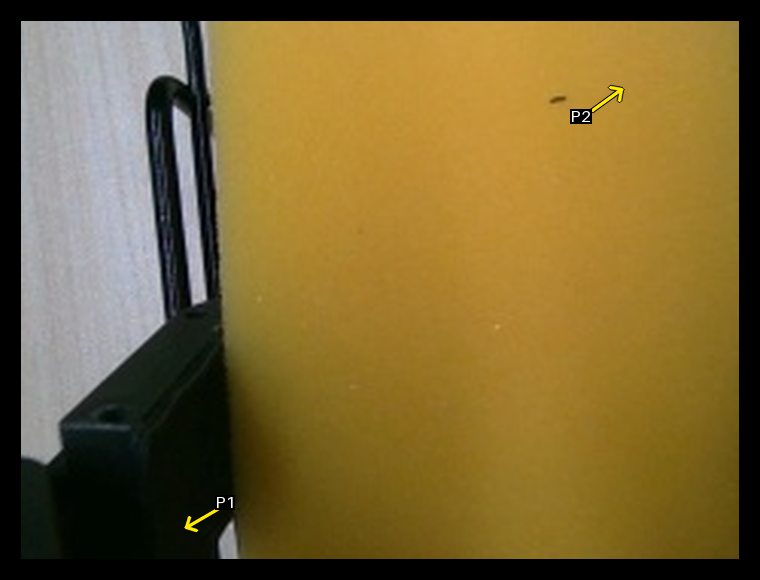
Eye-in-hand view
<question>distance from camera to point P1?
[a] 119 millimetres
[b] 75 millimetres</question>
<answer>[b]</answer>
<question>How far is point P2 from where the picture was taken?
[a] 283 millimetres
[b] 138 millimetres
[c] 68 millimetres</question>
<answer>[c]</answer>
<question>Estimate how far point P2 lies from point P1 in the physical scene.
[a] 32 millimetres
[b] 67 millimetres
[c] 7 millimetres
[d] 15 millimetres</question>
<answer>[b]</answer>
